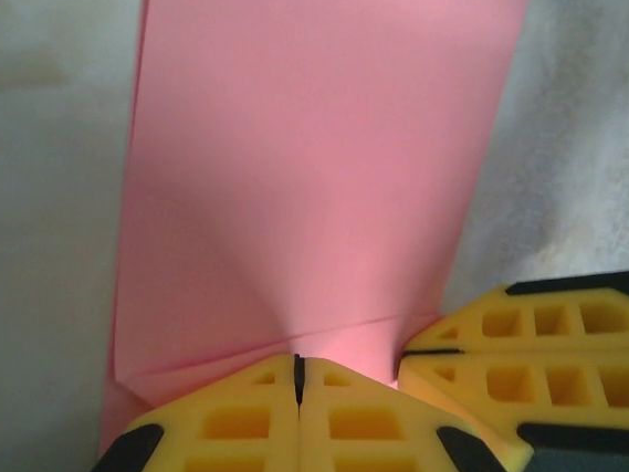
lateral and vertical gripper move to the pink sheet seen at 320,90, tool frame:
3 millimetres to the right and 58 millimetres up.
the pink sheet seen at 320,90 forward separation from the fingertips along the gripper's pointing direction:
16 millimetres.
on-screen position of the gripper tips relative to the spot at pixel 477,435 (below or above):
Above.
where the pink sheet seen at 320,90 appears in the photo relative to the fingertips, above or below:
Above.
